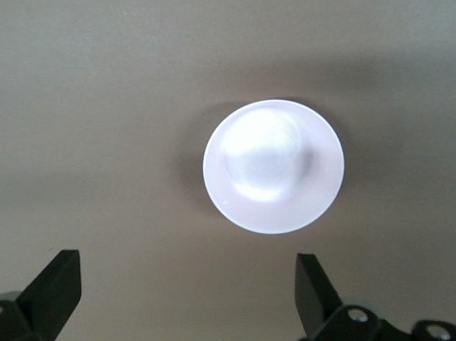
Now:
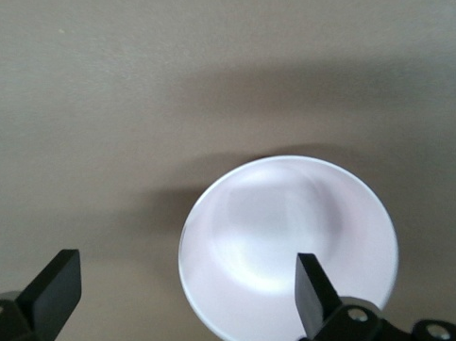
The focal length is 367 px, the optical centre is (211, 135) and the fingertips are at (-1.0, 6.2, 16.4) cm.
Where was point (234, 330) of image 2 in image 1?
[241, 219]
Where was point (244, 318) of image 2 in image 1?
[247, 214]
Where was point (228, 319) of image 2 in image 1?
[236, 213]
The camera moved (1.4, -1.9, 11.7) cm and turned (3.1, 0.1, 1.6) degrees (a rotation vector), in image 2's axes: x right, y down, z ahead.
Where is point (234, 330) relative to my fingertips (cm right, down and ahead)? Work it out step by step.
Same point in image 1: (241, 219)
Lens distortion: small
Corrected for the turn = (241, 219) rotated by (-3.1, -0.1, -1.6) degrees = (243, 239)
Shift in y = 239 - 330 = -91 px
Pixels from centre = 239 - 135 = 104 px
Depth = (focal length * move down - pixels from centre * move ahead) / shift = (367 * (-1.9) - 104 * 11.7) / (-91) = (-697.3 - 1216.8) / (-91) = -1914.1 / (-91) = 21.0 cm
Right of the camera = (x - centre x) * depth / focal length = (234 - 211) * 21.0 / 367 = 1.3 cm
Down from the camera = (y - centre y) * depth / focal length = (330 - 135) * 21.0 / 367 = 11.2 cm
From the fingertips = (right, down, depth) - fingertips = (1.3, 11.2, 21.0) - (-1.0, 6.2, 16.4) = (2.3, 5.0, 4.6) cm
Would the fingertips close on that exact spot? no
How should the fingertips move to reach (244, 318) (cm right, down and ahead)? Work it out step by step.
Same point in image 1: (247, 214)
Lens distortion: small
Corrected for the turn = (247, 214) rotated by (-3.1, -0.1, -1.6) degrees = (249, 234)
Shift in y = 234 - 318 = -84 px
Pixels from centre = 234 - 135 = 99 px
Depth = (focal length * move down - pixels from centre * move ahead) / shift = (367 * (-1.9) - 99 * 11.7) / (-84) = (-697.3 - 1158.3) / (-84) = -1855.6 / (-84) = 22.1 cm
Right of the camera = (x - centre x) * depth / focal length = (244 - 211) * 22.1 / 367 = 2.0 cm
Down from the camera = (y - centre y) * depth / focal length = (318 - 135) * 22.1 / 367 = 11.0 cm
From the fingertips = (right, down, depth) - fingertips = (2.0, 11.0, 22.1) - (-1.0, 6.2, 16.4) = (3.0, 4.8, 5.7) cm
Would the fingertips close on that exact spot? no
